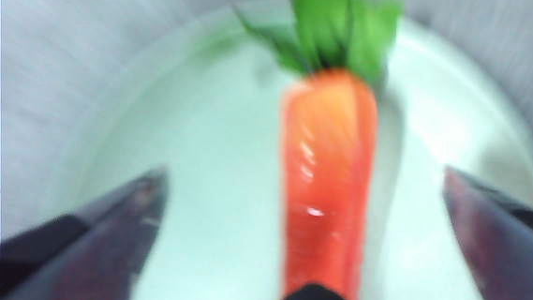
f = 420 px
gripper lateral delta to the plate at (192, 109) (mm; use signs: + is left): +57
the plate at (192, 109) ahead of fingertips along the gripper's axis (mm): 79
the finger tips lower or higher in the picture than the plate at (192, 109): lower
